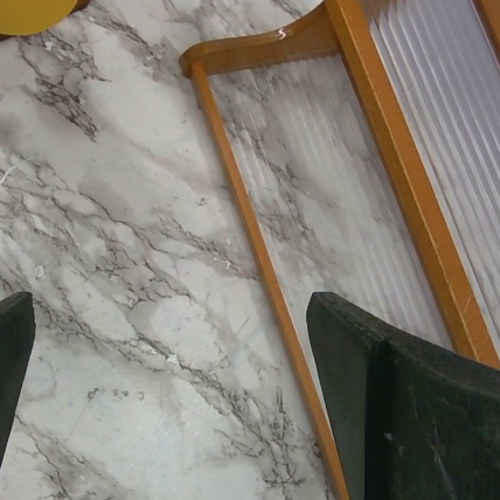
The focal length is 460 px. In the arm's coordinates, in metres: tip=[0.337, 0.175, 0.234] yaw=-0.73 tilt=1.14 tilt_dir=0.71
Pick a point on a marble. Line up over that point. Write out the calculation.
Marble: pixel (43, 165)
Spot straight below the gripper: (102, 334)
Offset right in the picture ≈ -0.052 m
Offset up in the picture ≈ 0.130 m
Picture right, in the arm's axes = (cos(yaw), sin(yaw)) = (cos(-0.73), sin(-0.73)) = (0.745, -0.667)
Picture up, in the arm's axes = (-sin(yaw), cos(yaw)) = (0.667, 0.745)
Move = offset right × picture right + offset up × picture up = -0.052 × (0.745, -0.667) + 0.130 × (0.667, 0.745) = (0.048, 0.132) m
New position = tip + move = (0.337, 0.175) + (0.048, 0.132) = (0.385, 0.307) m
Length of the move = √(0.048² + 0.132²) = 0.140 m
Lined up to begin with (within 0.02 m)? 0.140 ≥ 0.02, so no
